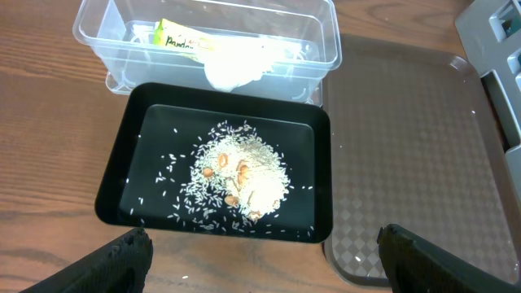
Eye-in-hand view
the shallow black tray @ <165, 107> forward distance from tips along the gripper's axis (centimeters) ... 29.8
tool tip to the dark brown serving tray @ <422, 177> (centimeters) ... 38.5
the shallow black tray @ <165, 107> left/right of gripper ... left
